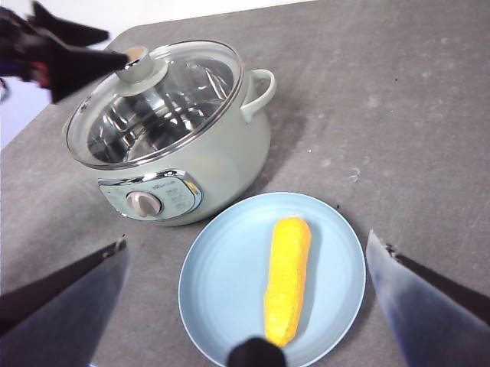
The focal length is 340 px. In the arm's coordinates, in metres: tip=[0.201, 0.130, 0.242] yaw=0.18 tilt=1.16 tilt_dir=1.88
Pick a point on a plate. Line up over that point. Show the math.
Plate: at (225, 267)
Where the gripper would land: below the image
Offset right in the image: about -0.095 m
Offset up in the image: about 0.133 m
Image right, in the arm's axes = (cos(yaw), sin(yaw)) = (cos(0.18), sin(0.18)) = (0.984, 0.179)
Image up, in the arm's axes = (-sin(yaw), cos(yaw)) = (-0.179, 0.984)
Move = offset right * image right + offset up * image up = -0.095 * (0.984, 0.179) + 0.133 * (-0.179, 0.984) = (-0.117, 0.114) m
New position = tip + move = (0.201, 0.130) + (-0.117, 0.114) = (0.084, 0.244) m
Length of the move = sqrt((-0.117)^2 + 0.114^2) = 0.163 m
Lined up before moving (within 0.02 m)? 0.163 >= 0.02, so no
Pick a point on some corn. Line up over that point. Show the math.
Corn: at (292, 237)
Where the gripper would land: below the image
Offset right in the image: about -0.008 m
Offset up in the image: about 0.134 m
Image right, in the arm's axes = (cos(yaw), sin(yaw)) = (cos(0.18), sin(0.18)) = (0.984, 0.179)
Image up, in the arm's axes = (-sin(yaw), cos(yaw)) = (-0.179, 0.984)
Move = offset right * image right + offset up * image up = -0.008 * (0.984, 0.179) + 0.134 * (-0.179, 0.984) = (-0.032, 0.130) m
New position = tip + move = (0.201, 0.130) + (-0.032, 0.130) = (0.169, 0.260) m
Length of the move = sqrt((-0.032)^2 + 0.130^2) = 0.134 m
Lined up before moving (within 0.02 m)? 0.134 >= 0.02, so no
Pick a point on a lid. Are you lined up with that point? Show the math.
Lid: at (151, 106)
Where the gripper would land: below the image
Offset right in the image: about -0.194 m
Offset up in the image: about 0.371 m
Image right, in the arm's axes = (cos(yaw), sin(yaw)) = (cos(0.18), sin(0.18)) = (0.984, 0.179)
Image up, in the arm's axes = (-sin(yaw), cos(yaw)) = (-0.179, 0.984)
Move = offset right * image right + offset up * image up = -0.194 * (0.984, 0.179) + 0.371 * (-0.179, 0.984) = (-0.257, 0.330) m
New position = tip + move = (0.201, 0.130) + (-0.257, 0.330) = (-0.056, 0.460) m
Length of the move = sqrt((-0.257)^2 + 0.330^2) = 0.418 m
Lined up (within 0.02 m)? 0.418 >= 0.02, so no
